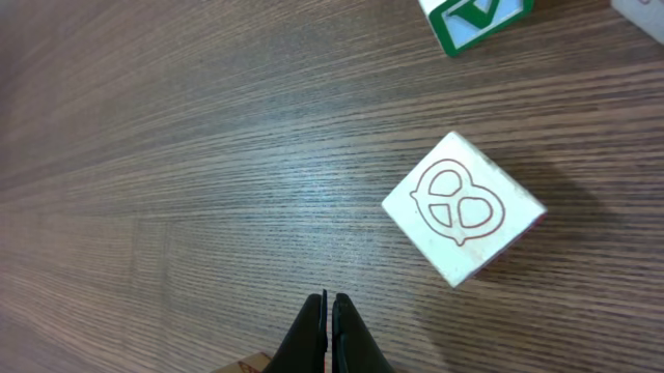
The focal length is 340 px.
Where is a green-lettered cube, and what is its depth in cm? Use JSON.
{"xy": [464, 20], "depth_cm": 10.7}
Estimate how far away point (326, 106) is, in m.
0.152
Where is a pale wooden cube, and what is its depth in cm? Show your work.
Position in the image: (460, 206)
Edge pixels: (417, 165), (501, 249)
Size in pixels = √((501 − 417)² + (249 − 165)²) = 119 px
Real size ≈ 3.0 cm
Distance = focal length × real size ÷ size in pixels = 340 × 3.0 ÷ 119 = 8.6 cm
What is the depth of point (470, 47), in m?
0.122
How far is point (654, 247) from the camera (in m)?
0.090
